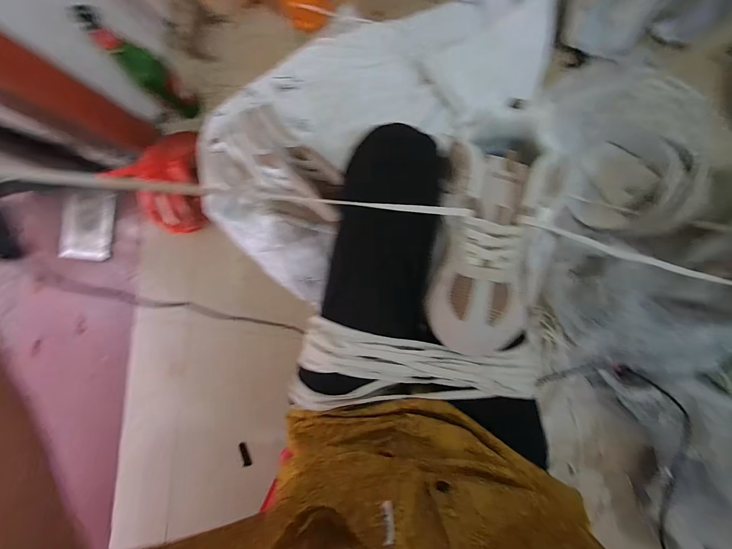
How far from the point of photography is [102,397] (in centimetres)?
91.8

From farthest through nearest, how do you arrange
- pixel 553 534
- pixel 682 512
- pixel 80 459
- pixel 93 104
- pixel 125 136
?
pixel 80 459 > pixel 125 136 > pixel 93 104 > pixel 682 512 > pixel 553 534

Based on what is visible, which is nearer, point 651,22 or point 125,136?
point 651,22

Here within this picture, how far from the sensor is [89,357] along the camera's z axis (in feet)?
2.887

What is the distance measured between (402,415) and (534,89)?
71.7 cm

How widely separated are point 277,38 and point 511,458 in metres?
1.022

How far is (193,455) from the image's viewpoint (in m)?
0.807

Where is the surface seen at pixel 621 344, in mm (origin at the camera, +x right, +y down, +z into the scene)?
(490, 136, 641)

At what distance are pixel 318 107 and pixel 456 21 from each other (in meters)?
0.343

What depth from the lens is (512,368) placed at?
0.376m

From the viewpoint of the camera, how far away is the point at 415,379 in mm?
381

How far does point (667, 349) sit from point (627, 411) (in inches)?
5.66

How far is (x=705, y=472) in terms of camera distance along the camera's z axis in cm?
57.8

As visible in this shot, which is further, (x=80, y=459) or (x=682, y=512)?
(x=80, y=459)

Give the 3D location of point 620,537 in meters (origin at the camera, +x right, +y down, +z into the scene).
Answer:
(0.515, 0.531, 0.674)

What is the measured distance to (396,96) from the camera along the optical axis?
69.1 centimetres

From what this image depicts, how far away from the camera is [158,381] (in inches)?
31.45

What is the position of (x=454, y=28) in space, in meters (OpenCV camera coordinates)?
(0.184, -0.513, 0.697)

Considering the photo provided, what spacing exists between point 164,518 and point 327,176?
843 mm

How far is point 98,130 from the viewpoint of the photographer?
75.4 cm

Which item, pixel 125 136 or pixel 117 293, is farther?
pixel 125 136

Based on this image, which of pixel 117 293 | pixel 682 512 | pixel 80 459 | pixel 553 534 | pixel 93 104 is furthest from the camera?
pixel 80 459

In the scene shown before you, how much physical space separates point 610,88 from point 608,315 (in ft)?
1.485
